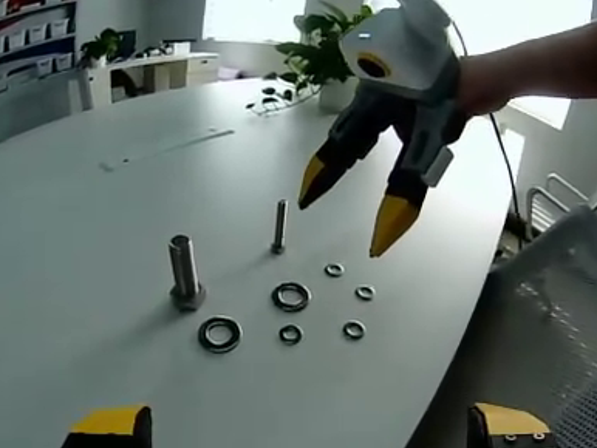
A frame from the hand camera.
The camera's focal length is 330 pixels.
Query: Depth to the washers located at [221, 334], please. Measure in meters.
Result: 0.251 meters
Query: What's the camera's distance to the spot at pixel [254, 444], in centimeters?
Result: 17.6 centimeters
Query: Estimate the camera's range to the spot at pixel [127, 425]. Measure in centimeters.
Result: 7.8 centimeters
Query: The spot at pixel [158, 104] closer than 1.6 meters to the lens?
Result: yep
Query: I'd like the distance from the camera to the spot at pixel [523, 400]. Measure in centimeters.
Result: 20.9 centimeters
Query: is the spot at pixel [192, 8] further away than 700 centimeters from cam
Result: nope
